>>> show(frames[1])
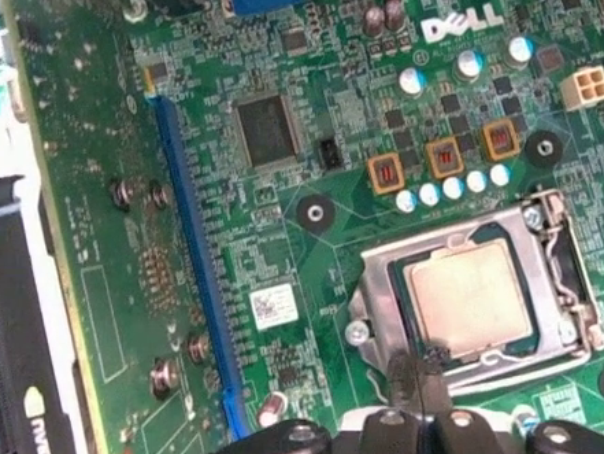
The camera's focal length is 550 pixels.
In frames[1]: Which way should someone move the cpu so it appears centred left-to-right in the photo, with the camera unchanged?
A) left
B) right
A
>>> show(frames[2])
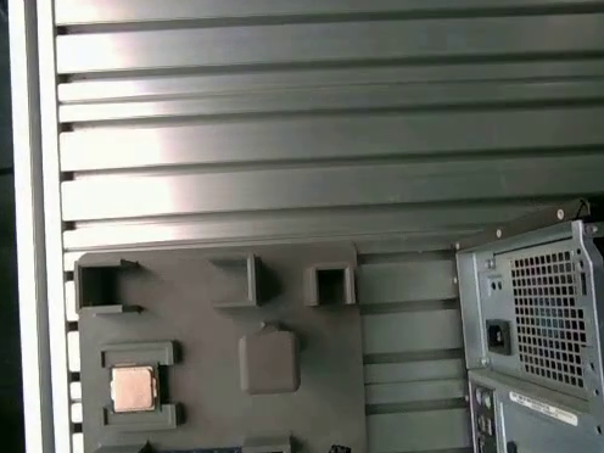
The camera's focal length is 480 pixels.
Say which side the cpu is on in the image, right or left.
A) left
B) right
A
